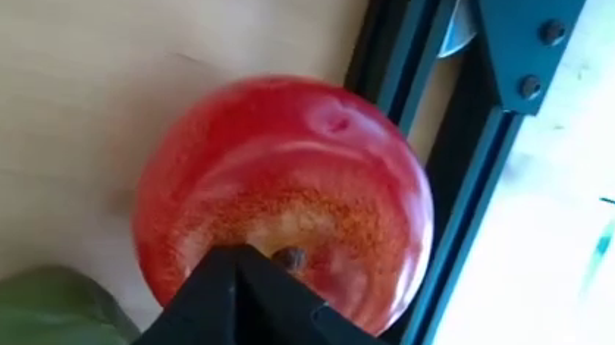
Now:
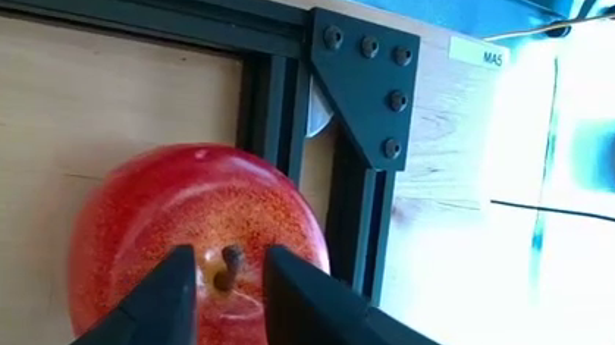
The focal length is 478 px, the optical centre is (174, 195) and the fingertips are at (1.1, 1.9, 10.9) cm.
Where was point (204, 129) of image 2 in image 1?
[322, 33]
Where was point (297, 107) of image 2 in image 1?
[437, 20]
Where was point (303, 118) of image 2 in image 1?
[440, 33]
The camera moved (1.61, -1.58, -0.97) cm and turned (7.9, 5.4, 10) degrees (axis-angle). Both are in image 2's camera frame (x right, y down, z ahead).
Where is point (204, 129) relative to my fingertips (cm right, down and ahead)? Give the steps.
Same point in image 1: (322, 33)
Lens distortion: small
Corrected for the turn = (322, 33) rotated by (-7.9, -5.4, -10) degrees = (247, 88)
Disparity in x = 247 - 204 = 43 px
Pixels from centre = 247 - 174 = 73 px
Depth = (focal length * move right - pixels from centre * move ahead) / disparity = (478 * 1.61 - 73 * (-0.97)) / 43 = (769.58 - (-70.81)) / 43 = 840.39 / 43 = 19.5 cm
Right of the camera = (x - centre x) * depth / focal length = (204 - 174) * 19.5 / 478 = 1.2 cm
Down from the camera = (y - centre y) * depth / focal length = (129 - 195) * 19.5 / 478 = -2.7 cm
Offset = (right, down, depth) - fingertips = (1.2, -2.7, 19.5) - (1.1, 1.9, 10.9) = (0.1, -4.6, 8.6) cm
Would the fingertips close on that exact spot? no
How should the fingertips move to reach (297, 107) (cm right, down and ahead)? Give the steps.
Same point in image 1: (437, 20)
Lens distortion: small
Corrected for the turn = (437, 20) rotated by (-7.9, -5.4, -10) degrees = (346, 62)
Disparity in x = 346 - 297 = 49 px
Pixels from centre = 346 - 174 = 172 px
Depth = (focal length * move right - pixels from centre * move ahead) / disparity = (478 * 1.61 - 172 * (-0.97)) / 49 = (769.58 - (-166.84)) / 49 = 936.42 / 49 = 19.1 cm
Right of the camera = (x - centre x) * depth / focal length = (297 - 174) * 19.1 / 478 = 4.9 cm
Down from the camera = (y - centre y) * depth / focal length = (107 - 195) * 19.1 / 478 = -3.5 cm
Offset = (right, down, depth) - fingertips = (4.9, -3.5, 19.1) - (1.1, 1.9, 10.9) = (3.8, -5.4, 8.2) cm
Would the fingertips close on that exact spot? no
